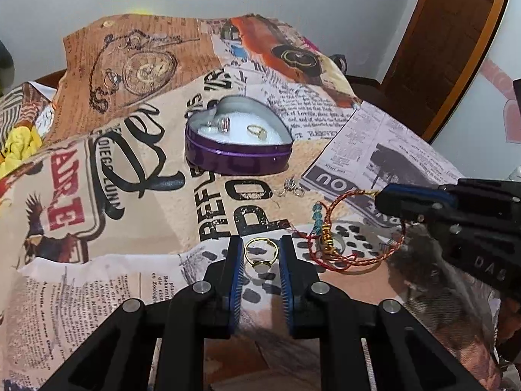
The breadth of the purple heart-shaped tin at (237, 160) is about 10.0 centimetres.
